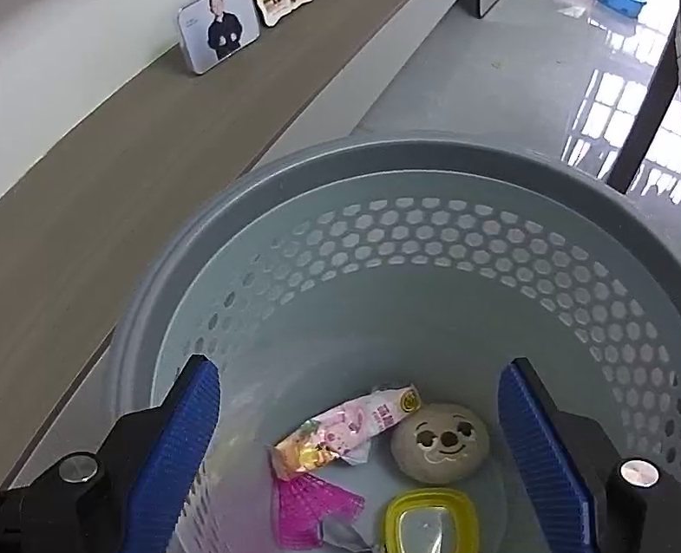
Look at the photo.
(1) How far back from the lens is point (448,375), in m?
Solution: 0.387 meters from the camera.
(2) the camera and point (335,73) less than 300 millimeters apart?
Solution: no
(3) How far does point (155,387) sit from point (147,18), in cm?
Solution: 80.0 centimeters or so.
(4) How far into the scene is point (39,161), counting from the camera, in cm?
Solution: Close to 70.5 centimeters.
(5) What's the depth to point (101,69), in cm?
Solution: Roughly 74.7 centimeters from the viewpoint.
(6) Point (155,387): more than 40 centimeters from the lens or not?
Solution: no
